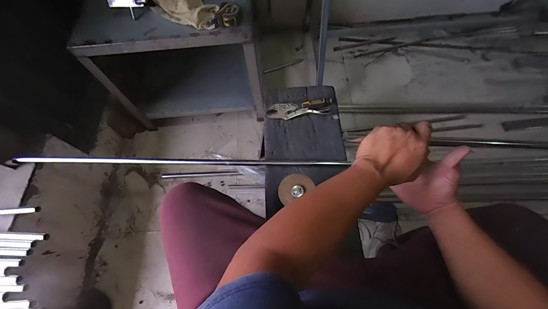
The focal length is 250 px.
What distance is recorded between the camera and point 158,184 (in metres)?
1.17

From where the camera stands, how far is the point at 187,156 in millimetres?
1203

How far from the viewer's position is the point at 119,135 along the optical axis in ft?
4.00

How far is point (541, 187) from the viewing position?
0.97 m

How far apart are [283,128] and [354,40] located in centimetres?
99.4

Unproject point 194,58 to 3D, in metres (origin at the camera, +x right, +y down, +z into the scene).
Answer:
(-0.443, -0.536, 1.377)

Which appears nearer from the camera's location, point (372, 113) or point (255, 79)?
point (255, 79)

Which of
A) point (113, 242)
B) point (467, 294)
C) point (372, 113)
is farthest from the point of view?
point (372, 113)

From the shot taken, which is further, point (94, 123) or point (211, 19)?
point (94, 123)

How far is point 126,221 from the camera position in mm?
1118

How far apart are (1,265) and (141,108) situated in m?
0.74

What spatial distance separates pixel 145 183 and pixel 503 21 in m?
1.77

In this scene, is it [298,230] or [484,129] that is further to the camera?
[484,129]

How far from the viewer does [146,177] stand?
1.17 metres

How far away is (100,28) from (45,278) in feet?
2.85

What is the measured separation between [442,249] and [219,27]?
820 millimetres

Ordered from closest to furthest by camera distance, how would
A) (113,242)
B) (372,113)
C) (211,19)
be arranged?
1. (211,19)
2. (113,242)
3. (372,113)

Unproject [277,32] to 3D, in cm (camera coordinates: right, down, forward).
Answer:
(1.8, -72.3, 145.5)

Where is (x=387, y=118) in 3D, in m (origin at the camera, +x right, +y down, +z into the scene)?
(0.571, -0.182, 1.232)

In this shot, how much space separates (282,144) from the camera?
0.78 meters

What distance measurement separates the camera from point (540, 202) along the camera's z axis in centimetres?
95.8

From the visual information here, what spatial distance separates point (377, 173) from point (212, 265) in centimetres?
35.8

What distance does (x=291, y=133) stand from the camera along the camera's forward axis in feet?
2.60
